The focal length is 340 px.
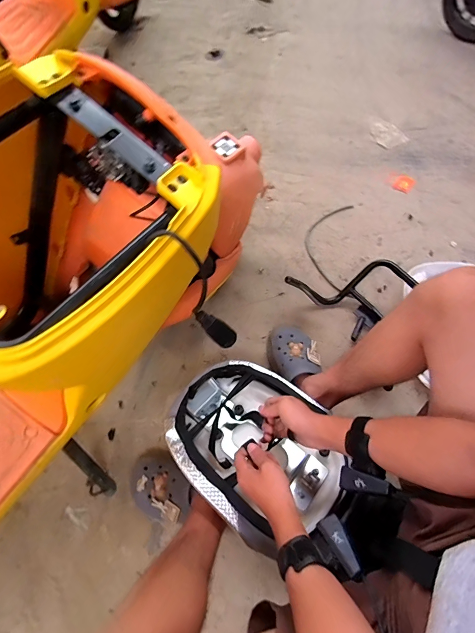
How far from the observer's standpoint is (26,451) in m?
0.560

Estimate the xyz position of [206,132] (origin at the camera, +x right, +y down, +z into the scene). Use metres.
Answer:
(-0.118, -0.706, 1.308)

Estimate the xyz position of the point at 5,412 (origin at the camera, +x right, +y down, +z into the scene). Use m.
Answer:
(-0.379, 0.156, 0.559)

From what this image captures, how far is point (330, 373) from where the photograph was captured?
665 millimetres

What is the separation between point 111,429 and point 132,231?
0.495 meters

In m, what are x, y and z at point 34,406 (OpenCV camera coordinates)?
(-0.337, 0.150, 0.567)

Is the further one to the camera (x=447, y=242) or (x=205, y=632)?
(x=447, y=242)

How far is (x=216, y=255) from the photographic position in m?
0.699

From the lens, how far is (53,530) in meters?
0.708

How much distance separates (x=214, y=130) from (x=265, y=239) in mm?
575

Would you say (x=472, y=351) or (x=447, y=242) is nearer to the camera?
(x=472, y=351)

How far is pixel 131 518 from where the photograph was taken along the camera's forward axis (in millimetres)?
711

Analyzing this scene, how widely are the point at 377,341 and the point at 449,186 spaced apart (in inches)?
32.76

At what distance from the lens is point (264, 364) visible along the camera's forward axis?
33.28 inches

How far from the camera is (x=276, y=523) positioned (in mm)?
457

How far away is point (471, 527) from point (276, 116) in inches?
52.06

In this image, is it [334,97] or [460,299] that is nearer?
[460,299]

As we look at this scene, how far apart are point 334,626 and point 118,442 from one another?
1.892ft

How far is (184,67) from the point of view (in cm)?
143.8

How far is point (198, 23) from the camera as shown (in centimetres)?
154.8

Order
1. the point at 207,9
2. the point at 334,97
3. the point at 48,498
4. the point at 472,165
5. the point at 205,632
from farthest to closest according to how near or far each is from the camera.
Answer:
the point at 207,9, the point at 334,97, the point at 472,165, the point at 48,498, the point at 205,632

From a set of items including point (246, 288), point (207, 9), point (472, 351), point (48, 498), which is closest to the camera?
point (472, 351)

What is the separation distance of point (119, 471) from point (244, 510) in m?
0.337
